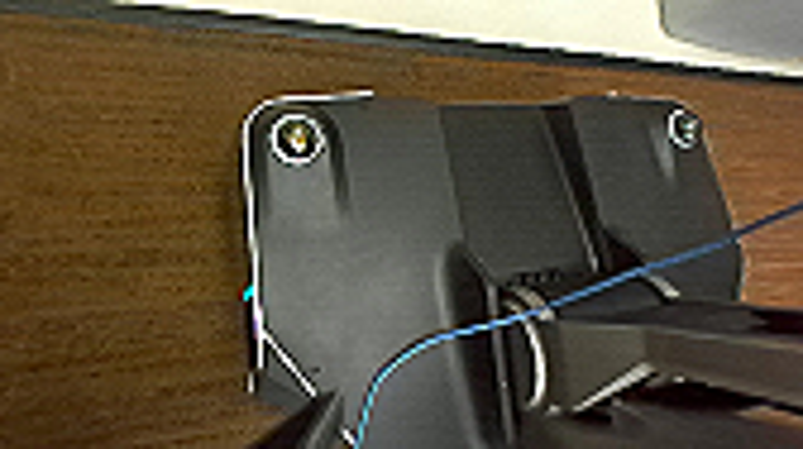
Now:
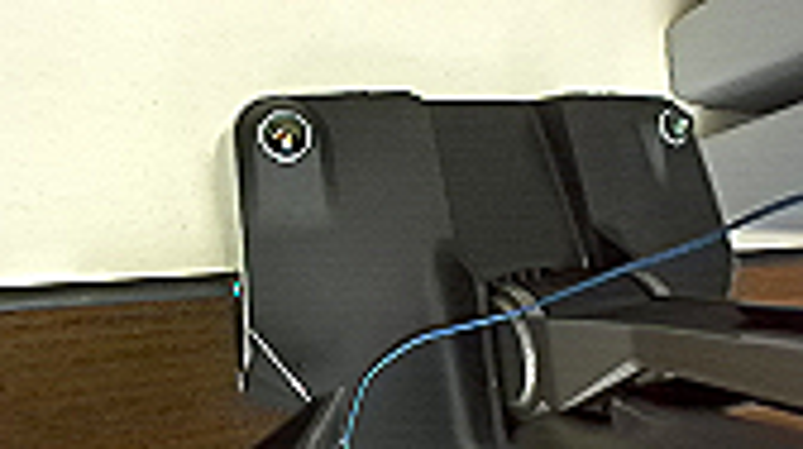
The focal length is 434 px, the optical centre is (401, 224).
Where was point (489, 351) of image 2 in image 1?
[500, 353]
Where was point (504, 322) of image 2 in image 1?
[514, 325]
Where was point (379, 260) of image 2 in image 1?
[389, 262]
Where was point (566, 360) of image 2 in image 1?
[574, 365]
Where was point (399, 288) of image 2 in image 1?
[408, 291]
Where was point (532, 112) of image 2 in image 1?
[542, 115]
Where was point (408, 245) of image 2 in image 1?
[418, 248]
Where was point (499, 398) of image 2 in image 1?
[509, 399]
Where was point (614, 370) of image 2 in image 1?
[624, 374]
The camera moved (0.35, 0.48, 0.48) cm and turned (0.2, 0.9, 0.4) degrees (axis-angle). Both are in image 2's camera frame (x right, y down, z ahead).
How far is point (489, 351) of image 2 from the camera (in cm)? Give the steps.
Match in image 1: (500, 353)
Lens distortion: small
Corrected for the turn = (500, 353) rotated by (-0.2, -0.9, -0.4) degrees = (494, 354)
Disparity in x = 494 - 489 = 5 px, too small to triangulate
Depth ~ 41.2 cm
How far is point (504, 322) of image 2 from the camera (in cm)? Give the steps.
Match in image 1: (514, 325)
Lens distortion: small
Corrected for the turn = (514, 325) rotated by (-0.2, -0.9, -0.4) degrees = (508, 325)
Disparity in x = 508 - 504 = 4 px, too small to triangulate
Depth ~ 39.9 cm
